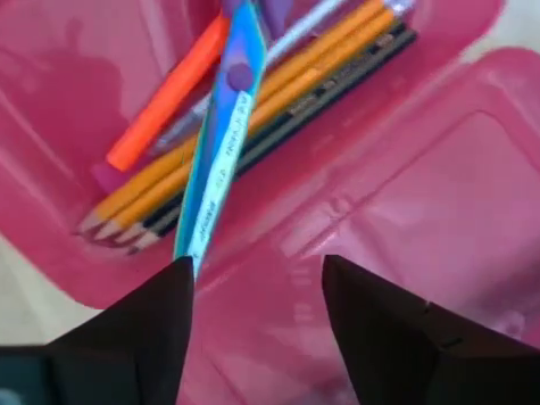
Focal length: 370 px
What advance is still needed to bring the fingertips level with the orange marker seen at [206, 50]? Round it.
0.06 meters along the approach axis.
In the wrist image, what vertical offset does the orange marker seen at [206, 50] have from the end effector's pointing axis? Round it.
Shift 0.06 meters up to line up.
